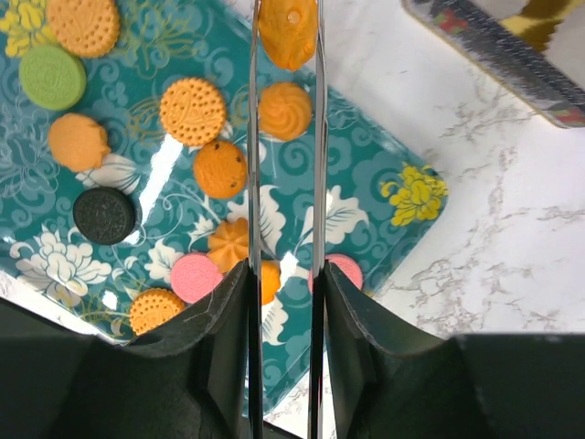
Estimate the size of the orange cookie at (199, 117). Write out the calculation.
Real size ≈ 4.7 cm
Edge pixels: (169, 87), (217, 135)
Size in pixels = √((217 − 169)² + (135 − 87)²) = 68 px
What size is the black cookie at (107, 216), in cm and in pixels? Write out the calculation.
Real size ≈ 4.7 cm
Edge pixels: (73, 216), (135, 216)
Size in pixels = 135 − 73 = 62 px
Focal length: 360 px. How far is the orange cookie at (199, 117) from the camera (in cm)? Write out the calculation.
Depth = focal length × real size ÷ size in pixels = 360 × 4.7 ÷ 68 = 24.9 cm
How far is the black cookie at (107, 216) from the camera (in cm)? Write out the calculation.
Depth = focal length × real size ÷ size in pixels = 360 × 4.7 ÷ 62 = 27.3 cm
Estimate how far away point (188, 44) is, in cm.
25.6
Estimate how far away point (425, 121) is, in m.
0.273
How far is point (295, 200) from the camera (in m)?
0.283
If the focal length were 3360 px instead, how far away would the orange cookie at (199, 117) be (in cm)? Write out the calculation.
Depth = focal length × real size ÷ size in pixels = 3360 × 4.7 ÷ 68 = 232.2 cm
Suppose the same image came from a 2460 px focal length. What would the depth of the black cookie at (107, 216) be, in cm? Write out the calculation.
Depth = focal length × real size ÷ size in pixels = 2460 × 4.7 ÷ 62 = 186.5 cm
